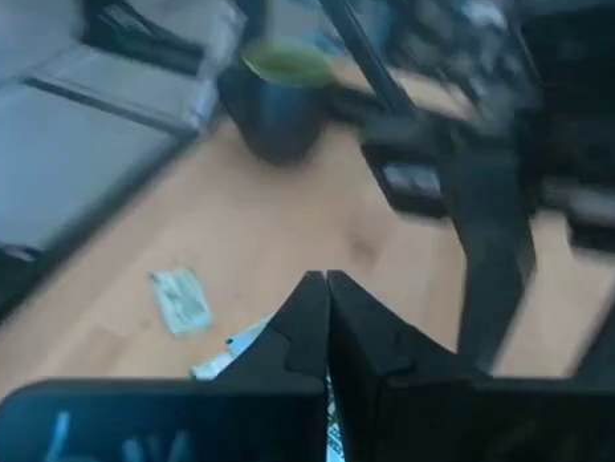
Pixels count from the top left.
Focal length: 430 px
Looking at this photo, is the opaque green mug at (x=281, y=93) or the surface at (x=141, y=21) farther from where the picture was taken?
The surface at (x=141, y=21)

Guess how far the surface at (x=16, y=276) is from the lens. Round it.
32 centimetres

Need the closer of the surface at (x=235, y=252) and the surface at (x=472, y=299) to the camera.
The surface at (x=472, y=299)

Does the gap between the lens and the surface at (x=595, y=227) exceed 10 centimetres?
Yes

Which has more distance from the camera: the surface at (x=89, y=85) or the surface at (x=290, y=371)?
The surface at (x=89, y=85)

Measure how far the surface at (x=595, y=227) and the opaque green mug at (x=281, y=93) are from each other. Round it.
30 centimetres

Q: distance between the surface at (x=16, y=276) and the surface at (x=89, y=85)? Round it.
204 centimetres

